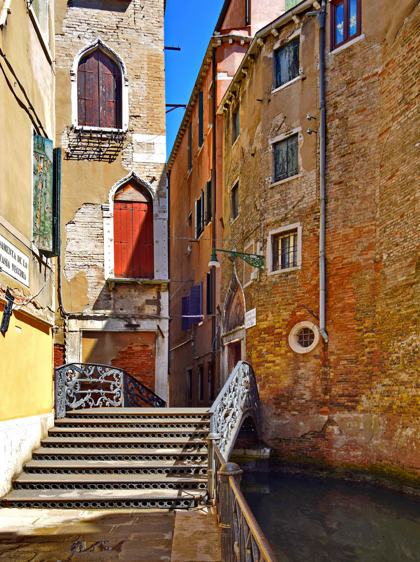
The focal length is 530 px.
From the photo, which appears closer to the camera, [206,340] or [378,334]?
[378,334]

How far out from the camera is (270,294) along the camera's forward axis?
13203mm

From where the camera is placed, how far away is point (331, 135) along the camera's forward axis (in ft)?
40.7

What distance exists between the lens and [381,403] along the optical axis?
421 inches

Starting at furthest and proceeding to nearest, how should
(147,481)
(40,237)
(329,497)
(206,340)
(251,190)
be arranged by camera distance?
(206,340), (251,190), (329,497), (40,237), (147,481)

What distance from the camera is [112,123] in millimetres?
13688

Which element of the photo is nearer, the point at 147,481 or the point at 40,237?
the point at 147,481

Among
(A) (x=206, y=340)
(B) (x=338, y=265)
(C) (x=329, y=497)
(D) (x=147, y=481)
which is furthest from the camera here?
(A) (x=206, y=340)

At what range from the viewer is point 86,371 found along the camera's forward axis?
10.1 metres

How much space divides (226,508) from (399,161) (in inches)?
340

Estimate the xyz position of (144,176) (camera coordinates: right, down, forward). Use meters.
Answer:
(-1.69, -2.71, 13.66)

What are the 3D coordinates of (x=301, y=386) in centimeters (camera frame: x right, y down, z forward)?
(212, 244, 1220)

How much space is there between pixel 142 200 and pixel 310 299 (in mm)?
5038

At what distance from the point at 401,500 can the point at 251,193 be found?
28.0 ft

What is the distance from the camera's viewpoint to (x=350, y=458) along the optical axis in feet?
36.6

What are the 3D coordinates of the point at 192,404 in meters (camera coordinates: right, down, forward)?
(-0.71, 5.01, 21.41)

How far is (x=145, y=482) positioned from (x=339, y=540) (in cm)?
322

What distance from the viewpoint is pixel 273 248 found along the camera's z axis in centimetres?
1341

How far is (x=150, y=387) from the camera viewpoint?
1327 centimetres

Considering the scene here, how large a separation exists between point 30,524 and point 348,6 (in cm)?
1237

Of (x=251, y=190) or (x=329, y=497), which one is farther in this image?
(x=251, y=190)

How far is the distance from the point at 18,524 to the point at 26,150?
5.26 meters

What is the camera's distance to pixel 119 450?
7.87 metres
